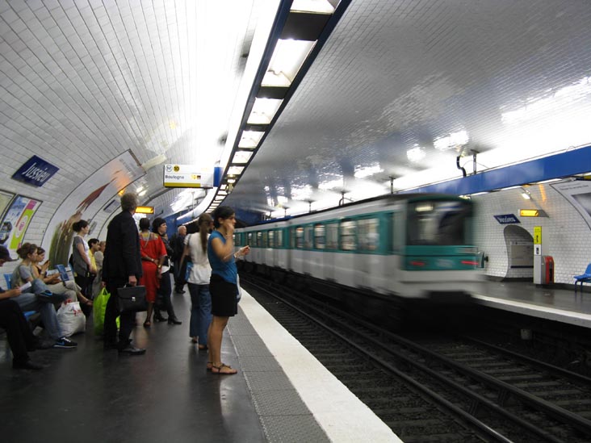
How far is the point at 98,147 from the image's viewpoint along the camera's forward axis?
9.40 metres

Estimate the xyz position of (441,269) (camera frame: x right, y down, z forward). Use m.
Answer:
(2.54, 0.84, 8.29)

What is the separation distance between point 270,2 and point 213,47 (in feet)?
5.42

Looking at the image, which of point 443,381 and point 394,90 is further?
point 394,90

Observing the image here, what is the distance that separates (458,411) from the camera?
14.9ft

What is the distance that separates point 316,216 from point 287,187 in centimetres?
1119

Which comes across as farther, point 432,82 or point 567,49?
point 432,82

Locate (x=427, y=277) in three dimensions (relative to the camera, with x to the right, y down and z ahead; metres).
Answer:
(2.25, 0.95, 8.13)

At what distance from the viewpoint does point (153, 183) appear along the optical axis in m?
17.5

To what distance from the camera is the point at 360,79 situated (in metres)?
8.94

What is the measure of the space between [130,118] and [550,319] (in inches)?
337

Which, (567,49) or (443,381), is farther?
(567,49)

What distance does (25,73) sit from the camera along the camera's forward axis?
17.6 feet

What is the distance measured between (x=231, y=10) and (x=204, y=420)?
537 centimetres

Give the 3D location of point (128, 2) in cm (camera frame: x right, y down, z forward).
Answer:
(-191, -250, 544)

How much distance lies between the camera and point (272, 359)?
4805 mm

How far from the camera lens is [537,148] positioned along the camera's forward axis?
516 inches

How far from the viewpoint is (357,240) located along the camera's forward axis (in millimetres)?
9742

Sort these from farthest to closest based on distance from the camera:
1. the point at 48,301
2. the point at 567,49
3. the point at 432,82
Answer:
the point at 432,82 > the point at 567,49 > the point at 48,301

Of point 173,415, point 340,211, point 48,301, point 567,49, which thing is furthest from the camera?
point 340,211

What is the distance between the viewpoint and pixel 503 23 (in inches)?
259

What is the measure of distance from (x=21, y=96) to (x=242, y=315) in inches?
177

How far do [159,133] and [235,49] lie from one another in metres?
4.18
